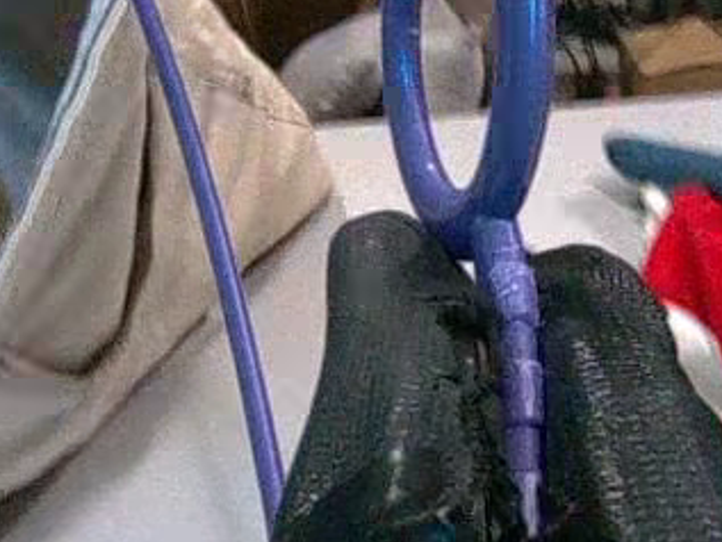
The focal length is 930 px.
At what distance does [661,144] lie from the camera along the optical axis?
19.74 inches

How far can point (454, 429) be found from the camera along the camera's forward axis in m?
0.064

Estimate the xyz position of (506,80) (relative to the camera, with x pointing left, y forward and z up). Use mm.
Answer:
(-12, 74, 15)

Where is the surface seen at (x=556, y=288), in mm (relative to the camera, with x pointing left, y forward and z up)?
(-17, 78, -2)

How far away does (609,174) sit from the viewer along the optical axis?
1.886ft

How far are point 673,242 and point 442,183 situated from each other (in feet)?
1.121

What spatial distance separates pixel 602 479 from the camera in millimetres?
61

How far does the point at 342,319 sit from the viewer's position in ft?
0.255

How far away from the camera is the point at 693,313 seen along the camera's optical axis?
1.194 ft

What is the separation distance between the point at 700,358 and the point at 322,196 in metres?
0.291

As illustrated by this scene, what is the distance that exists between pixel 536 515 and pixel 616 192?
20.03 inches

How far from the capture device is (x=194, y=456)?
0.369 meters

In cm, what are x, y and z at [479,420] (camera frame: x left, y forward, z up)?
(-0.8, 6.7, -1.1)

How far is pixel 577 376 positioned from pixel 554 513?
1.1 centimetres

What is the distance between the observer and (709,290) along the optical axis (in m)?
0.353

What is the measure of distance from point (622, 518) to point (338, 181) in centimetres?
55.8

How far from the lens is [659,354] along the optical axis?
0.231ft
